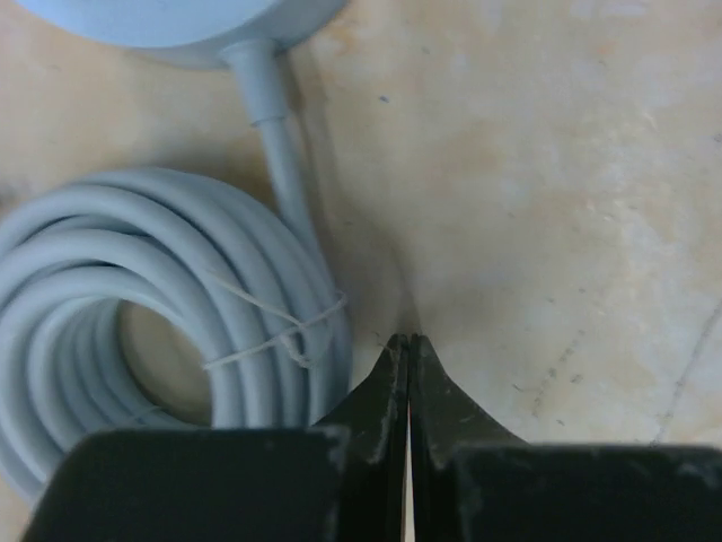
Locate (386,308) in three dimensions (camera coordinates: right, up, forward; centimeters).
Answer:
(0.8, -1.2, 15.4)

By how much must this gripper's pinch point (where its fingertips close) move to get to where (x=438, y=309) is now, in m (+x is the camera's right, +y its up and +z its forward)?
(0.010, 0.007, 0.002)

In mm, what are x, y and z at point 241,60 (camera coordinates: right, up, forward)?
(-30, 53, 126)

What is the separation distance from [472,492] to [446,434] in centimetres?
3.6

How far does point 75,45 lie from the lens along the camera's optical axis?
148mm

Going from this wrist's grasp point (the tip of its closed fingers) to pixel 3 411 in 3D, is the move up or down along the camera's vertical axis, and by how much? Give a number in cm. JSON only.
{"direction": "down", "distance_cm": 1.8}

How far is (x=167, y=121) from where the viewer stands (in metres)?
0.149

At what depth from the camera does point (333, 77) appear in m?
0.137

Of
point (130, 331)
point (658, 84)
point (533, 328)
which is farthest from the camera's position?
point (130, 331)

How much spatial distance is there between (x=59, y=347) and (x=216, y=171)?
6.7 cm

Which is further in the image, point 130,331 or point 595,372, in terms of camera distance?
point 130,331

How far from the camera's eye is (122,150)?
0.154 meters

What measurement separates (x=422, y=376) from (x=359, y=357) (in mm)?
61

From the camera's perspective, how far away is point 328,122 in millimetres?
141

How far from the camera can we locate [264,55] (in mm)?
126

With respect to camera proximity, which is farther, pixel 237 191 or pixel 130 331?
pixel 130 331

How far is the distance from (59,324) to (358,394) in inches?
3.75

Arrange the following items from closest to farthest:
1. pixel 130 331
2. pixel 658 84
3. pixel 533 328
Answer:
pixel 658 84 → pixel 533 328 → pixel 130 331

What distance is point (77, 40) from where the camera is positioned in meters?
0.147

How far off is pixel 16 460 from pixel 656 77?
204mm

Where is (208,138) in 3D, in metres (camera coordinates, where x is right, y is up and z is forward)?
(-0.045, 0.039, 0.148)

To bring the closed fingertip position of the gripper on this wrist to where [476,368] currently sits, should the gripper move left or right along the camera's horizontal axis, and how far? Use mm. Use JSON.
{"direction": "right", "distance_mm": 23}

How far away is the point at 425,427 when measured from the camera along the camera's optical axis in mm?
73

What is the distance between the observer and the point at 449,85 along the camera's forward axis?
0.132 metres

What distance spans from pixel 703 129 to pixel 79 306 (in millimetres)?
176

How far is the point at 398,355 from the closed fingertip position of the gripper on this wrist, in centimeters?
3.3

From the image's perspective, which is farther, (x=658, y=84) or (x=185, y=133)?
(x=185, y=133)
